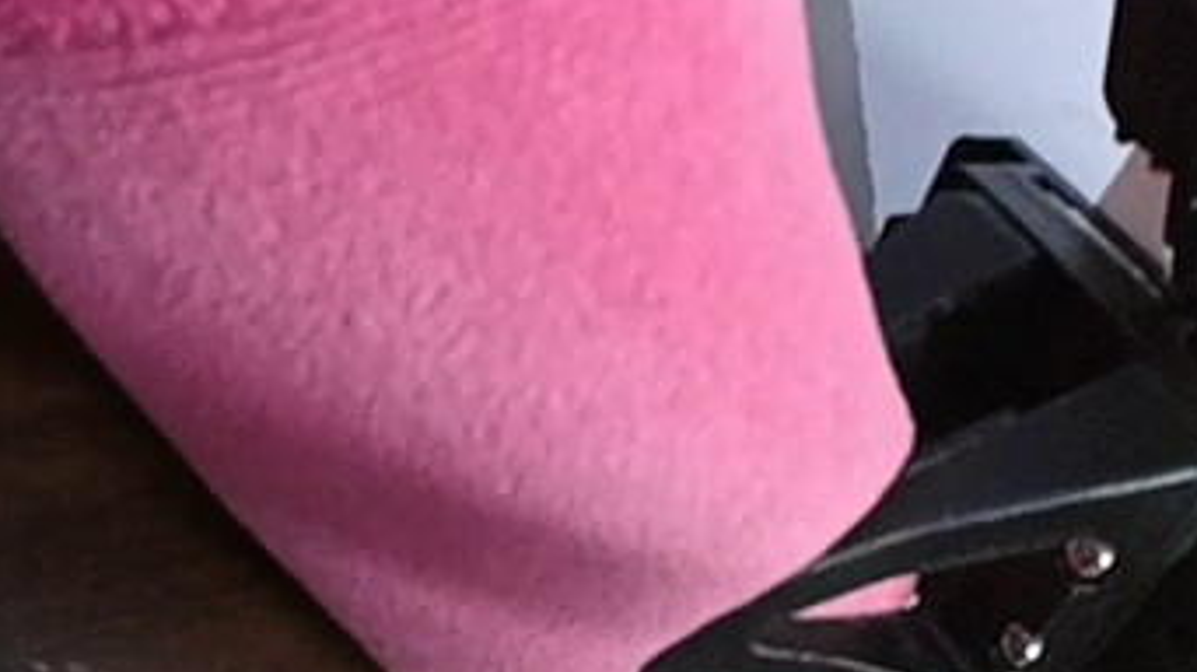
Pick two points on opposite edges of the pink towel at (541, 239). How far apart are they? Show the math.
Physical span ≈ 6.2 cm
Edges: (87, 339), (830, 177)
Apparent span = √((830 - 87)² + (339 - 177)²) = 760 px
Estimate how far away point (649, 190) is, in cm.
8.0
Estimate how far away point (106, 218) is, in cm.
7.3
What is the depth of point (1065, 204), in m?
0.187
